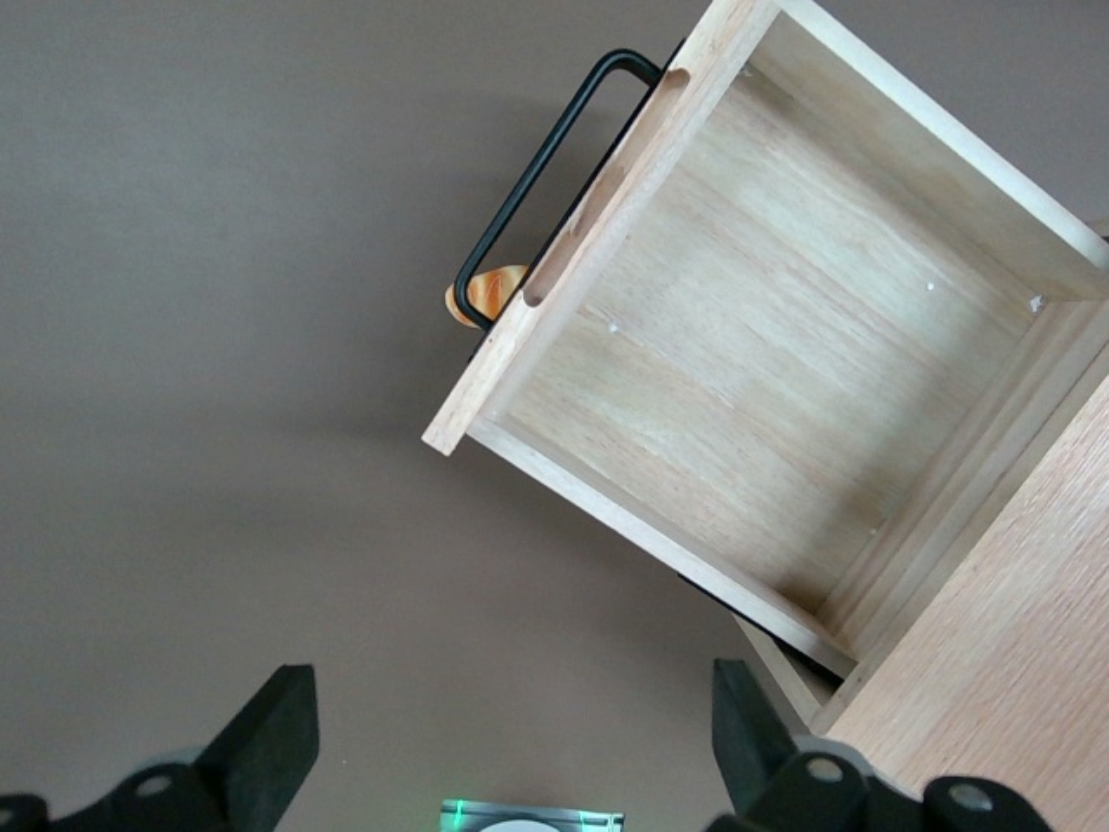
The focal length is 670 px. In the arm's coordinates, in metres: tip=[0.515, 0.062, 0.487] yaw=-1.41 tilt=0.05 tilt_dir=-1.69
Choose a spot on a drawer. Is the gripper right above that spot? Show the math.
Drawer: pixel (763, 364)
Spot straight below the gripper: (516, 453)
Gap right in the image ≈ 0.161 m
Gap up in the image ≈ 0.040 m
Image right, in the arm's axes = (cos(yaw), sin(yaw)) = (cos(-1.41), sin(-1.41)) = (0.160, -0.987)
Image up, in the arm's axes = (-sin(yaw), cos(yaw)) = (0.987, 0.160)
Move = gap right * image right + gap up * image up = 0.161 * (0.160, -0.987) + 0.040 * (0.987, 0.160) = (0.065, -0.153) m
Goal = tip + move = (0.515, 0.062) + (0.065, -0.153) = (0.580, -0.091) m
Distance to move = sqrt(0.065^2 + (-0.153)^2) = 0.166 m
Lined up (within 0.02 m)? 0.166 >= 0.02, so no
